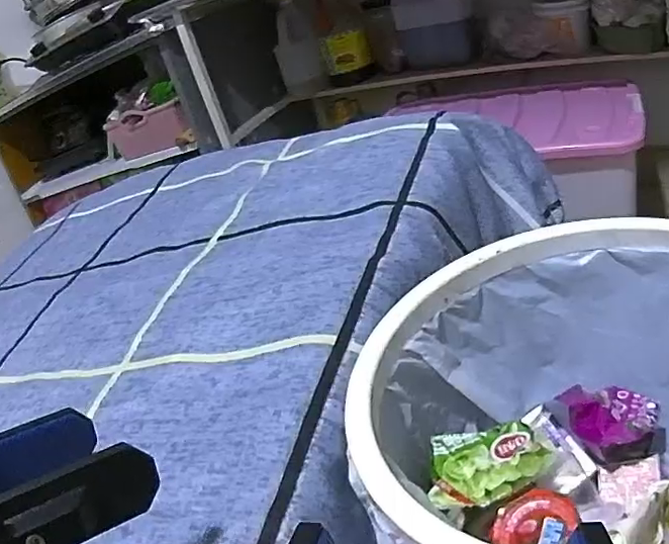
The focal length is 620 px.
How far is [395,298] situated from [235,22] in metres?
1.168

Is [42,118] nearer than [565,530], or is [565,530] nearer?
[565,530]

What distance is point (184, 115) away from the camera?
1.253m

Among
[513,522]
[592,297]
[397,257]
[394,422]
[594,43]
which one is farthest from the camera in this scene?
[594,43]

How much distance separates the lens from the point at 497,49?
123.6 cm

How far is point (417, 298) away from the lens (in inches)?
13.11

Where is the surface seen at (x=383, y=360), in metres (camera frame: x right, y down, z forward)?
(0.024, 0.043, 0.303)

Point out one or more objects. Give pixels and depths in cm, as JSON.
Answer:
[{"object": "red lid", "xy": [536, 521], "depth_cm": 26.0}, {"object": "blue checked cloth", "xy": [167, 334], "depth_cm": 39.7}, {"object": "purple packet", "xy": [611, 420], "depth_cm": 30.2}, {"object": "green packet", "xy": [495, 460], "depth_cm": 28.3}, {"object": "pink-lidded box", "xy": [541, 121], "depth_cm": 105.2}]

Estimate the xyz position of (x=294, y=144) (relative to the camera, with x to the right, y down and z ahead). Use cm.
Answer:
(-4.4, -13.6, 65.2)

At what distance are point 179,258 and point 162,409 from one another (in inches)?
7.76

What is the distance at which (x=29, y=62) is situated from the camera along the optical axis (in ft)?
4.373

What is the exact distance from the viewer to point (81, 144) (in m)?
1.522

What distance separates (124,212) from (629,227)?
1.752ft

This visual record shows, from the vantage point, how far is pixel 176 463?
0.933ft

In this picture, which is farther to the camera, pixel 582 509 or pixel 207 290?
pixel 207 290

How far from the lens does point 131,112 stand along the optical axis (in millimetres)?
1290

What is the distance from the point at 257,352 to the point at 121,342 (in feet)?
0.431

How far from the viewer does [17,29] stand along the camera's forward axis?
1.556 m
